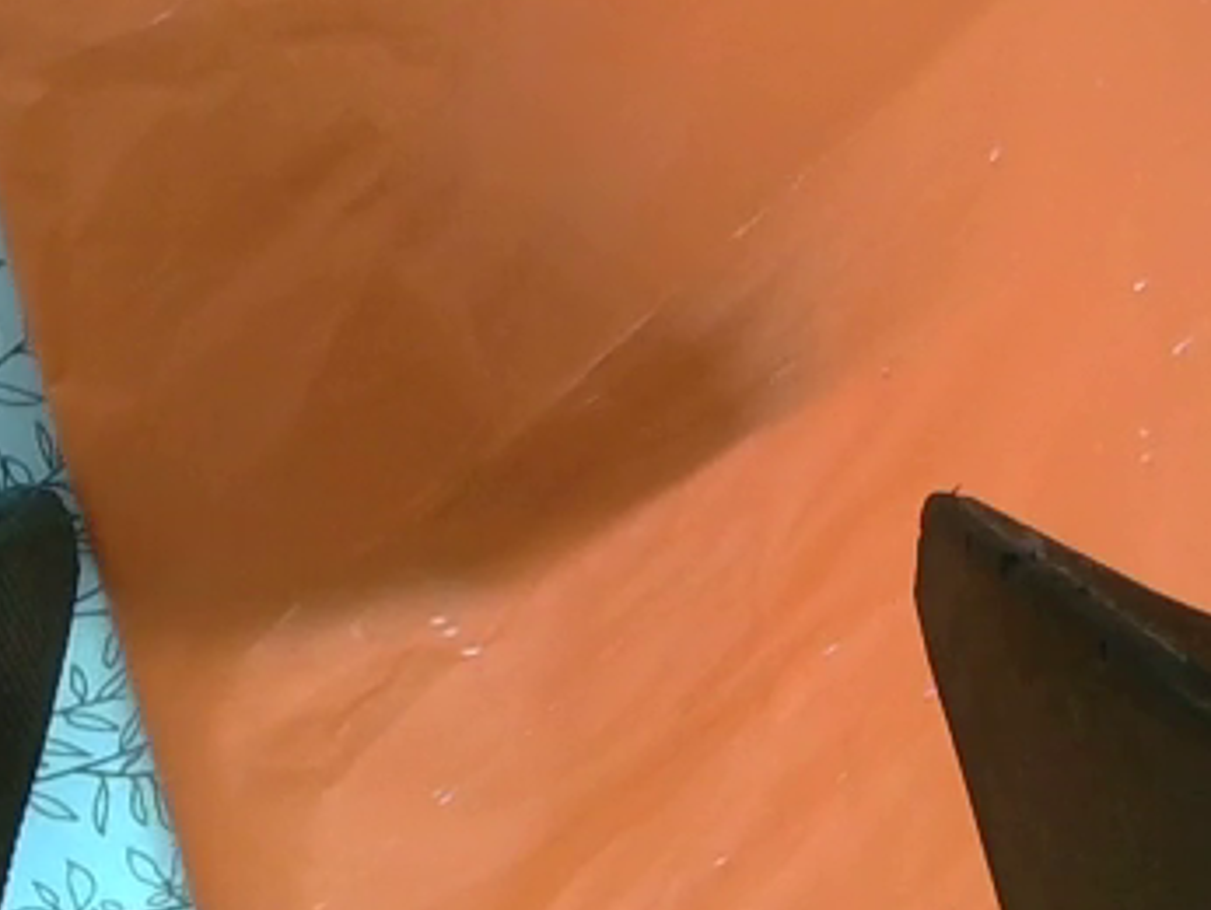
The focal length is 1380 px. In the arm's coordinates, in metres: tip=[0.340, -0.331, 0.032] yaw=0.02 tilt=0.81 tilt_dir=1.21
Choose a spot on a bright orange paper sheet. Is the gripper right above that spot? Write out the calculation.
Bright orange paper sheet: pixel (687, 36)
Spot straight below the gripper: (433, 480)
Error right in the image ~ 0.032 m
Error up in the image ~ 0.053 m
Image right, in the arm's axes = (cos(yaw), sin(yaw)) = (cos(0.02), sin(0.02)) = (1.000, 0.020)
Image up, in the arm's axes = (-sin(yaw), cos(yaw)) = (-0.020, 1.000)
Move = error right * image right + error up * image up = 0.032 * (1.000, 0.020) + 0.053 * (-0.020, 1.000) = (0.031, 0.054) m
New position = tip + move = (0.340, -0.331) + (0.031, 0.054) = (0.371, -0.277) m
Distance to move = sqrt(0.031**2 + 0.054**2) = 0.062 m
Lined up (within 0.02 m)? 0.062 >= 0.02, so no
